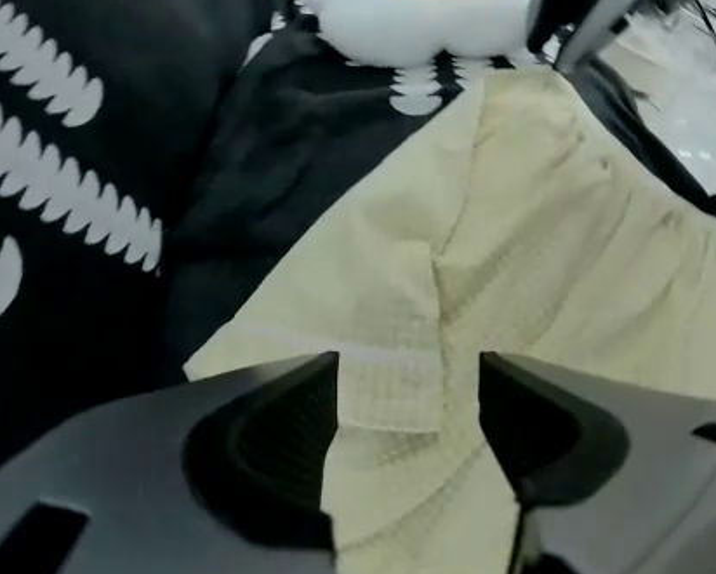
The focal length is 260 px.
Q1. Tell me the depth offset from pixel <562, 192> to pixel <230, 13>.
A1. 7.9 cm

Q2. Tell me how far into the scene the shorts at <541, 240> sits, measured from the camera.
A2. 14.7 cm

Q3. Depth estimate for pixel <541, 0>, please.
A3. 10.6 cm

Q4. Depth estimate for pixel <489, 112>, please.
A4. 16.7 cm

